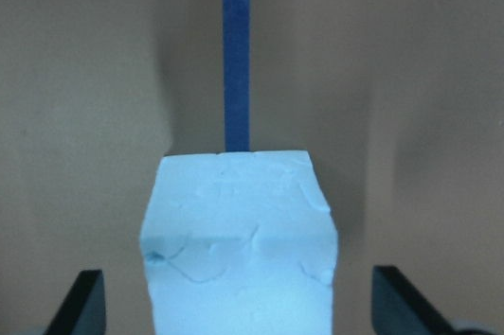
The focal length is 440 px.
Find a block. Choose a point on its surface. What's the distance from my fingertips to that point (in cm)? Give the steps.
Where the fingertips would meet: pixel (235, 277), depth: about 16.0 cm
Block: pixel (238, 242), depth: about 12.7 cm
Forward = object depth - fingertip depth = 12.7 - 16.0 = -3.3 cm
Right of the fingertips: about -0.2 cm
Down from the fingertips: about -2.2 cm
Distance = sqrt(forward^2 + right^2 + down^2) = sqrt((-3.3)^2 + (-0.2)^2 + (-2.2)^2) = 4.0 cm
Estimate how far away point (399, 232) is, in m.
0.19
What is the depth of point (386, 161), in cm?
18.1
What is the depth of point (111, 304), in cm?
21.7
